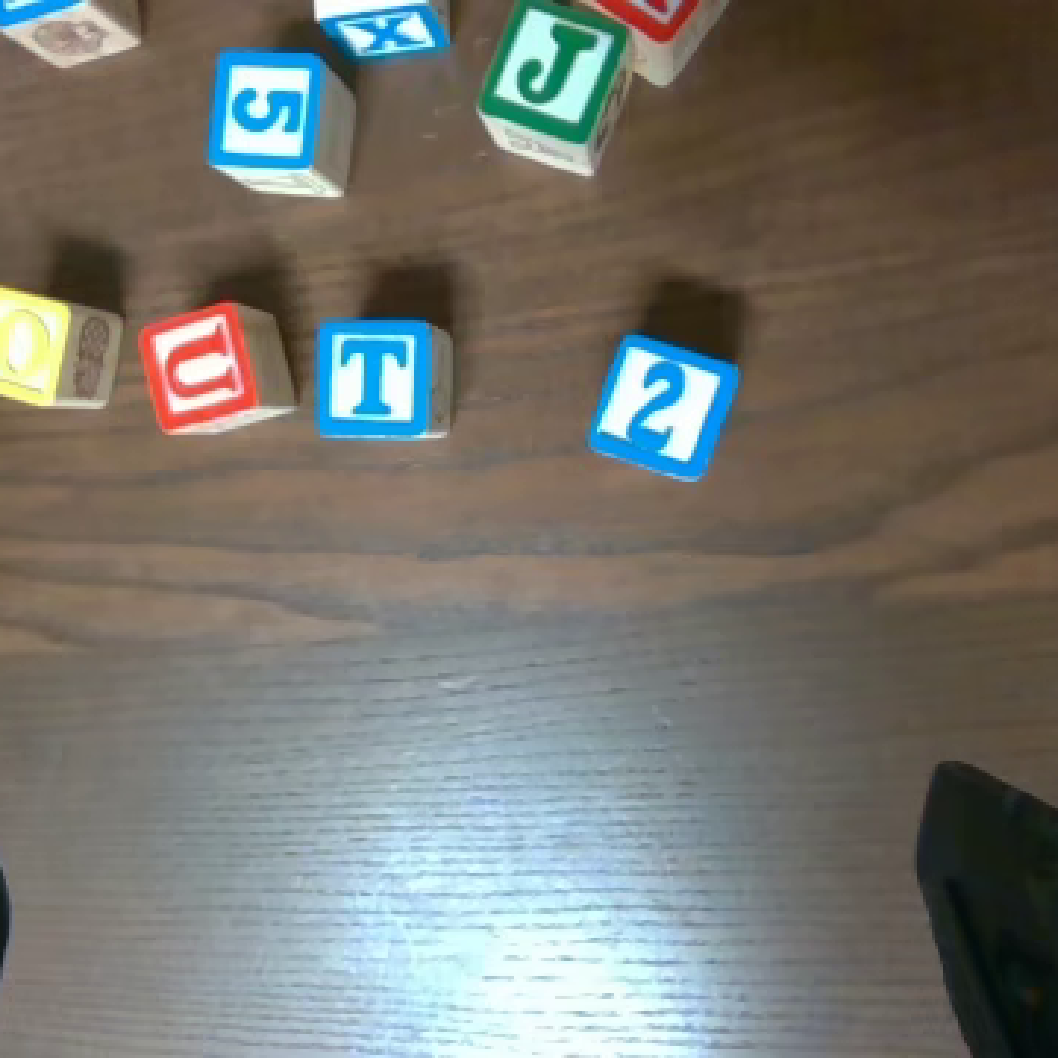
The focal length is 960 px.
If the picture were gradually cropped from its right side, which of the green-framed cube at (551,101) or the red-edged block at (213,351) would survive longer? the red-edged block
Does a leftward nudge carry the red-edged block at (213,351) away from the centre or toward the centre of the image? away from the centre
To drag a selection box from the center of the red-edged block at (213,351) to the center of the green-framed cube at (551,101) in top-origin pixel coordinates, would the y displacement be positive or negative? negative
